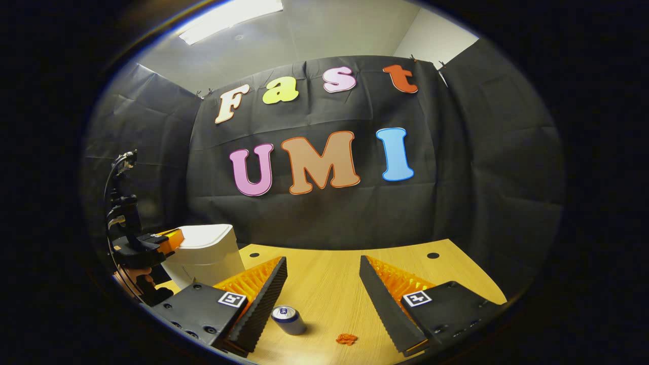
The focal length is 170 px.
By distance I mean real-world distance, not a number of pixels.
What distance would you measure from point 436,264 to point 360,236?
1.426 ft

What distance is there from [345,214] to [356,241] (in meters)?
0.180

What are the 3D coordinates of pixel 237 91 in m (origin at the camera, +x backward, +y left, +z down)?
(-0.876, 0.599, -0.901)

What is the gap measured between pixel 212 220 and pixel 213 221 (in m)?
0.017

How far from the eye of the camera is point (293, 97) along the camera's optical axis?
0.844 meters

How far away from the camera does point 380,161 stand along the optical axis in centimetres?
79.4

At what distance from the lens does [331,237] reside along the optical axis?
34.40 inches

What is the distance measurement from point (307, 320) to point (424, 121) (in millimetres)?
1150

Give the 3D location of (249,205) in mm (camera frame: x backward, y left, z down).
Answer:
(-940, 413, 40)

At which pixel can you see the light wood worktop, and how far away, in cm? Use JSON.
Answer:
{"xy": [329, 274], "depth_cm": 58.4}

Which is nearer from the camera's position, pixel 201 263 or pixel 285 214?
pixel 201 263

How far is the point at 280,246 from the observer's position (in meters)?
0.940

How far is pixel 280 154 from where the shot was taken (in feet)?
2.884

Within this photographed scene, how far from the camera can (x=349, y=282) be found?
507mm

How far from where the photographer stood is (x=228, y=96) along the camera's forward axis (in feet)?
2.921

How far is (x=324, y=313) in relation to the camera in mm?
354

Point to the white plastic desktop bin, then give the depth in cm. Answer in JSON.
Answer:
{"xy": [205, 256], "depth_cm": 25.8}

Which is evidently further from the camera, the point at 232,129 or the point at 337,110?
the point at 232,129

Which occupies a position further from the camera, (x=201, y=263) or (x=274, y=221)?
(x=274, y=221)

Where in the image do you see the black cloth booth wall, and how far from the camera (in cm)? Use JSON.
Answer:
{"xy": [329, 218], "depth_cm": 86.5}
